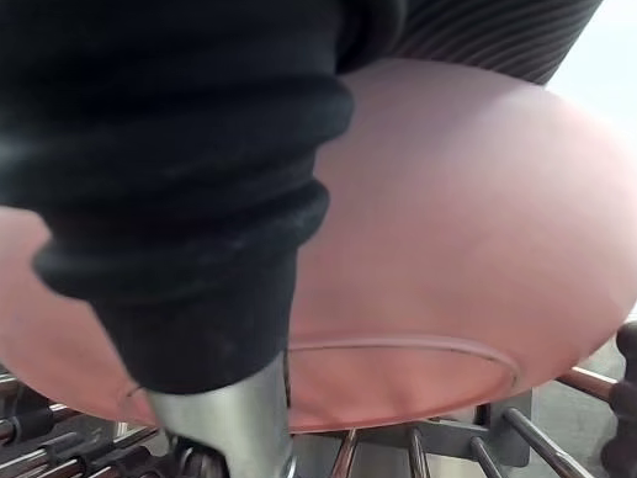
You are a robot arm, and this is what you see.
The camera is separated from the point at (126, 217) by 4.9 cm.
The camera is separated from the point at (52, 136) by 4.4 cm.
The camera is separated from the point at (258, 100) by 4.8 cm.
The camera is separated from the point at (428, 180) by 7.9 cm.
